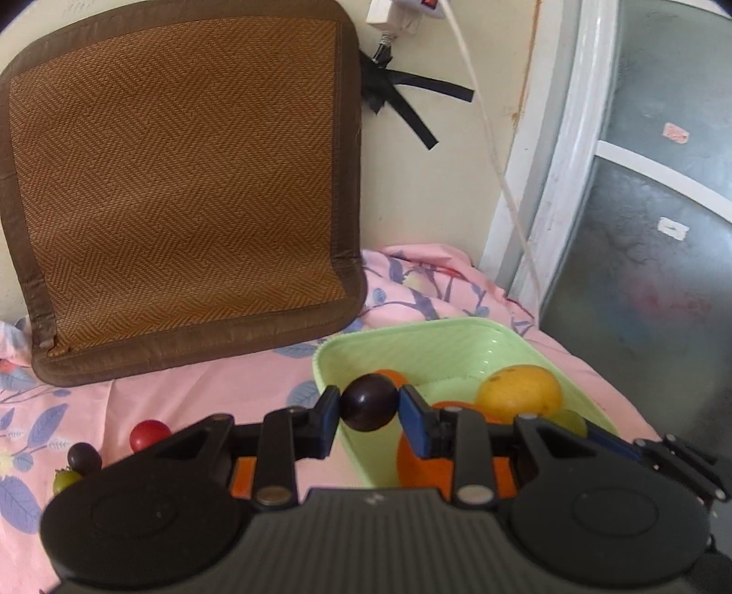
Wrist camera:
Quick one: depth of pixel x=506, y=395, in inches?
7.8 inches

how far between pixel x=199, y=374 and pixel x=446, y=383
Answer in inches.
8.0 inches

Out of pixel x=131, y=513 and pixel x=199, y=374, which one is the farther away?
Pixel x=199, y=374

